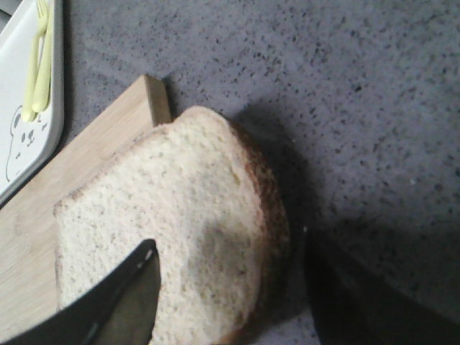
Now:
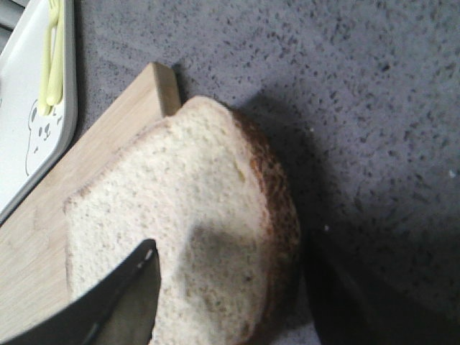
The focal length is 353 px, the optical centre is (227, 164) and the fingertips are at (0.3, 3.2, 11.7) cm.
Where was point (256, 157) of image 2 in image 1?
[251, 162]
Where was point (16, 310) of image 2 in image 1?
out of view
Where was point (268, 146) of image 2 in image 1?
[260, 153]
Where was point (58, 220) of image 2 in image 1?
[42, 224]
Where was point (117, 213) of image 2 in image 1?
[111, 215]
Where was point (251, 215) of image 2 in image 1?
[245, 215]
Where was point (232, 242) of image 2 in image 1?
[227, 239]
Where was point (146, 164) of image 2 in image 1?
[142, 168]
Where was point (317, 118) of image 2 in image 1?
[298, 130]
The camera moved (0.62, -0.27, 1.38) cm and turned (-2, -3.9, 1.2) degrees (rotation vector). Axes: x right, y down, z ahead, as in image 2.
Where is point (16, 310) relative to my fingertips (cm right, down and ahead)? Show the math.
Match in image 1: out of view, so can't triangulate
Depth by eye ≈ 27.8 cm
Right of the camera ≈ -16.5 cm
Down from the camera ≈ 11.4 cm
From the fingertips = (right, down, depth) - fingertips = (-16.5, 11.4, 27.8) - (0.3, 3.2, 11.7) = (-16.8, 8.2, 16.1) cm
Is that point where the fingertips would close? no
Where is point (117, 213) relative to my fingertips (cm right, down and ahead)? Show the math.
Match in image 1: (111, 215)
Lens distortion: small
With the camera's turn undone = (111, 215) rotated by (2, 3.9, -1.2) degrees = (138, 204)
Parallax in x = 138 - 117 = 21 px
Pixels from centre = 138 - 227 = -89 px
Depth = (focal length * move right - pixels from centre * move ahead) / parallax = (353 * 0.62 - (-89) * 1.38) / 21 = (218.86 - (-122.82)) / 21 = 341.68 / 21 = 16.3 cm
Right of the camera = (x - centre x) * depth / focal length = (117 - 227) * 16.3 / 353 = -5.1 cm
Down from the camera = (y - centre y) * depth / focal length = (213 - 164) * 16.3 / 353 = 2.3 cm
From the fingertips = (right, down, depth) - fingertips = (-5.1, 2.3, 16.3) - (0.3, 3.2, 11.7) = (-5.4, -0.9, 4.6) cm
Is that point where the fingertips would close? no
